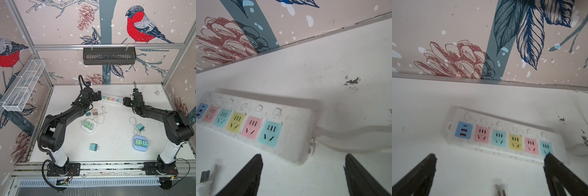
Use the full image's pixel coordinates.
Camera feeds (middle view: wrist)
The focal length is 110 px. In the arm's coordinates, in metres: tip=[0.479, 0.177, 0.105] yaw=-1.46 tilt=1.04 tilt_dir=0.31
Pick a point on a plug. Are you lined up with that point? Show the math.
Plug: pixel (204, 180)
Where the gripper would land, going straight down: (321, 162)
Offset right in the picture ≈ -0.198 m
Offset up in the picture ≈ -0.022 m
Picture right, in the arm's axes = (cos(yaw), sin(yaw)) = (cos(-1.46), sin(-1.46)) = (0.111, -0.994)
Picture up, in the arm's axes = (-sin(yaw), cos(yaw)) = (0.994, 0.111)
Move = offset right · picture right + offset up · picture up = -0.198 · (0.111, -0.994) + (-0.022) · (0.994, 0.111) = (-0.044, 0.194) m
Goal = tip + move = (0.479, 0.177) + (-0.044, 0.194) = (0.435, 0.371) m
Distance to move = √((-0.044)² + 0.194²) = 0.199 m
Lined up (within 0.02 m)? 0.199 ≥ 0.02, so no
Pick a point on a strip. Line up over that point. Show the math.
Strip: pixel (296, 129)
Where the gripper would land, going straight down: (321, 162)
Offset right in the picture ≈ -0.030 m
Offset up in the picture ≈ 0.042 m
Picture right, in the arm's axes = (cos(yaw), sin(yaw)) = (cos(-1.46), sin(-1.46)) = (0.111, -0.994)
Picture up, in the arm's axes = (-sin(yaw), cos(yaw)) = (0.994, 0.111)
Move = offset right · picture right + offset up · picture up = -0.030 · (0.111, -0.994) + 0.042 · (0.994, 0.111) = (0.038, 0.034) m
Goal = tip + move = (0.479, 0.177) + (0.038, 0.034) = (0.517, 0.211) m
Distance to move = √(0.038² + 0.034²) = 0.051 m
Lined up to begin with (within 0.02 m)? 0.051 ≥ 0.02, so no
